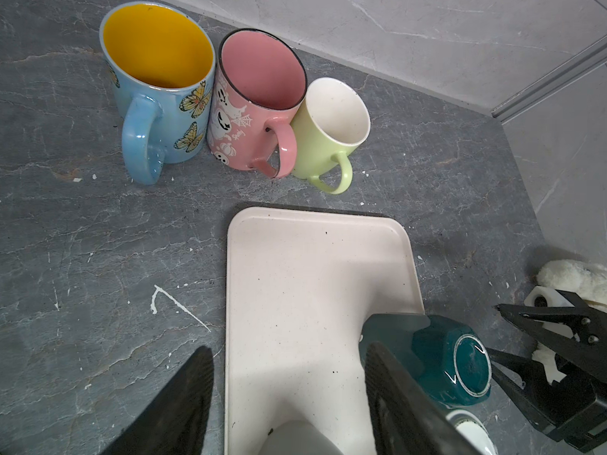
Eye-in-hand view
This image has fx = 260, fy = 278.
1. Please estimate how far the point at (554, 225) lies from the point at (158, 235). Measure in centimetres. Just the number.
82.0
2. Depth estimate for the point at (187, 230), please. Measure in centimetres. Just the number.
27.7
3. Find the distance between the point at (187, 230) and the point at (281, 145). Measure in centimetres. Just the number.
13.7
4. If you measured from the camera, would the point at (554, 225) or the point at (158, 235) be closer?
point at (158, 235)
5. distance from the point at (582, 276) to the point at (10, 360)? Measure in centimetres. Just the number.
76.4
6. Distance from camera to the point at (10, 360): does it exceed 7.9 cm?
yes
